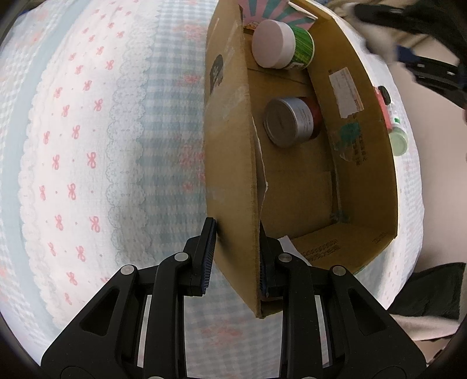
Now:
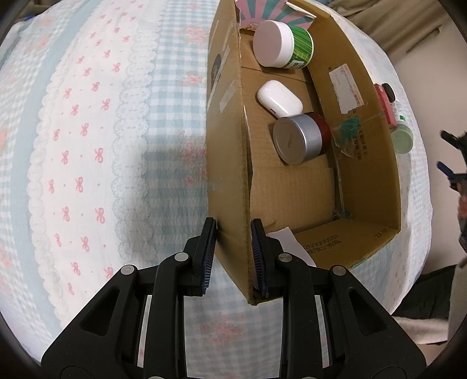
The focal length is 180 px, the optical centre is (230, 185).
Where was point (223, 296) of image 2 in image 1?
[223, 301]
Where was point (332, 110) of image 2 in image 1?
[332, 113]
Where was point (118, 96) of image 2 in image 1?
[112, 95]
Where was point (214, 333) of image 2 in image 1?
[214, 337]
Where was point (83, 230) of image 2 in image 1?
[78, 239]
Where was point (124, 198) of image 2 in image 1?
[120, 205]
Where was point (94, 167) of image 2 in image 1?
[87, 173]
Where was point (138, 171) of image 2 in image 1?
[133, 177]
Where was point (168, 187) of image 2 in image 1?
[165, 193]
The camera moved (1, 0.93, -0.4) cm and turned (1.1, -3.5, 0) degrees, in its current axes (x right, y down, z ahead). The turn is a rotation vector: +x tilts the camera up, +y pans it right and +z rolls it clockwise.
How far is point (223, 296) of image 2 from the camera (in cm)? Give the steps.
In image 1: (223, 301)
Lens distortion: too large to triangulate
Estimated depth ~ 16.8 cm
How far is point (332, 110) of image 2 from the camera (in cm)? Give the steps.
In image 1: (332, 113)
Lens distortion: too large to triangulate
Estimated depth ~ 20.2 cm
